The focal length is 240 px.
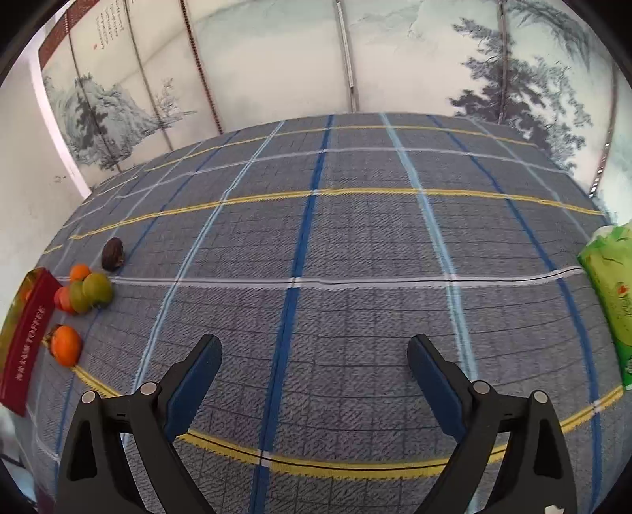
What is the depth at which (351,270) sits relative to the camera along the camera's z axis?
0.530 feet

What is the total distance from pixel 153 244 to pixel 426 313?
0.269m

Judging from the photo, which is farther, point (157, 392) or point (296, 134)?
point (296, 134)

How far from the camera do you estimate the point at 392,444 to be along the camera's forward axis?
0.089 metres

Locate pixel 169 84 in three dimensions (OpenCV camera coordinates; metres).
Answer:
(-0.617, -0.785, 0.665)

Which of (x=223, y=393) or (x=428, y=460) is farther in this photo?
(x=223, y=393)

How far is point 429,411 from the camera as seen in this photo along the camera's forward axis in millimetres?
96

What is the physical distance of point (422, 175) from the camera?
0.229 metres

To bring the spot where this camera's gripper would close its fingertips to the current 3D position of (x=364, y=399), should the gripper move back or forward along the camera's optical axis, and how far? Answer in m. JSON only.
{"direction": "back", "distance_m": 0.022}

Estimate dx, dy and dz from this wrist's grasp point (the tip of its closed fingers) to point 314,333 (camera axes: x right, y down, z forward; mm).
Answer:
(-1, 0, 7)

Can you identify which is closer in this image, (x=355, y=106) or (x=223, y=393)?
(x=223, y=393)

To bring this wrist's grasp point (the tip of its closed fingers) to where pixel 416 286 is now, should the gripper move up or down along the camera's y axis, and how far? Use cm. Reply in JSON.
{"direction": "up", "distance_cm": 2.5}

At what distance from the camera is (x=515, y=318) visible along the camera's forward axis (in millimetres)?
113

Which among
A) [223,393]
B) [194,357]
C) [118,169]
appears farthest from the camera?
[118,169]

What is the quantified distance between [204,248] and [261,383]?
0.137 metres

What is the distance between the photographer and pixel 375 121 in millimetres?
375

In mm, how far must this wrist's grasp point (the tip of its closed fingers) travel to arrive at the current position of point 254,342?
38

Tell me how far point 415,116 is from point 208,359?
1.700 ft

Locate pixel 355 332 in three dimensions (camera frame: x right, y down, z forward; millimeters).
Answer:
(23, 36, 132)

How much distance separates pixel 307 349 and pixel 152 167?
58.3 cm

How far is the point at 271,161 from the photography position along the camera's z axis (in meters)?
0.304

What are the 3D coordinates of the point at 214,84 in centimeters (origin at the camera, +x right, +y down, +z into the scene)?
(-35.4, -65.0, 61.8)

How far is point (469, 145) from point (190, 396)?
1.378 ft

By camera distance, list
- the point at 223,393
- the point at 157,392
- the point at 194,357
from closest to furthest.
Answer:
the point at 157,392, the point at 194,357, the point at 223,393

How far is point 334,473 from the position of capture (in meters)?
0.084

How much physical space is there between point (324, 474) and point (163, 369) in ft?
0.392

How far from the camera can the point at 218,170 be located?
1.064 ft
